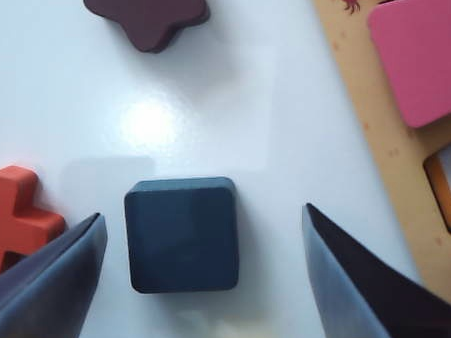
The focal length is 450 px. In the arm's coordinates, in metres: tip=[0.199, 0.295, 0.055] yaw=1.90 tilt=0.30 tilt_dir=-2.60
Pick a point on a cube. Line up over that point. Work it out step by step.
Cube: at (182, 233)
Spot straight below the gripper: (202, 221)
Offset right in the image ~ -0.006 m
Offset up in the image ~ -0.002 m
Image right, in the arm's axes = (cos(yaw), sin(yaw)) = (cos(1.90), sin(1.90)) = (-0.323, 0.946)
Image up, in the arm's axes = (-sin(yaw), cos(yaw)) = (-0.946, -0.323)
Move = offset right * image right + offset up * image up = -0.006 * (-0.323, 0.946) + (-0.002) * (-0.946, -0.323) = (0.004, -0.005) m
Target = tip + move = (0.199, 0.295) + (0.004, -0.005) = (0.203, 0.290) m
Distance to move = sqrt(0.004**2 + (-0.005)**2) = 0.006 m
Lined up before the move (within 0.02 m)? 0.006 < 0.02, so yes
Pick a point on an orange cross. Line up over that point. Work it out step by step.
Orange cross: at (0, 220)
Spot straight below the gripper: (202, 221)
Offset right in the image ~ -0.060 m
Offset up in the image ~ -0.004 m
Image right, in the arm's axes = (cos(yaw), sin(yaw)) = (cos(1.90), sin(1.90)) = (-0.323, 0.946)
Image up, in the arm's axes = (-sin(yaw), cos(yaw)) = (-0.946, -0.323)
Move = offset right * image right + offset up * image up = -0.060 * (-0.323, 0.946) + (-0.004) * (-0.946, -0.323) = (0.023, -0.055) m
Target = tip + move = (0.199, 0.295) + (0.023, -0.055) = (0.222, 0.240) m
Distance to move = sqrt(0.023**2 + (-0.055)**2) = 0.060 m
Lined up before the move (within 0.02 m)? 0.060 >= 0.02, so no
